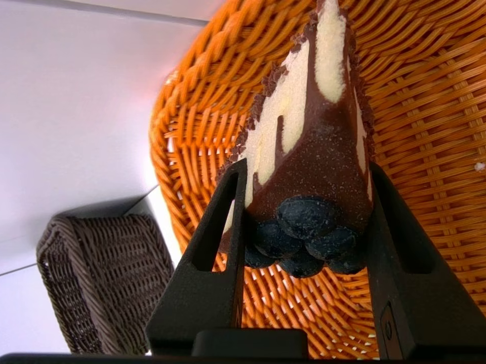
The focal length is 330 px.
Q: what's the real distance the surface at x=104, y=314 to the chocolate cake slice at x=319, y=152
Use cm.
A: 33.6 cm
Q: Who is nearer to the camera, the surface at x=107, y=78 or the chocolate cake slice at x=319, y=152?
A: the chocolate cake slice at x=319, y=152
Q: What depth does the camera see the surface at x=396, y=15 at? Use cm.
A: 12.2 cm
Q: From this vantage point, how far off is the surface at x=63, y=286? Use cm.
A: 57.6 cm
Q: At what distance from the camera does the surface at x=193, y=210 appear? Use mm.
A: 192 mm
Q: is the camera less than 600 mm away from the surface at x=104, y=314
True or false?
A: true
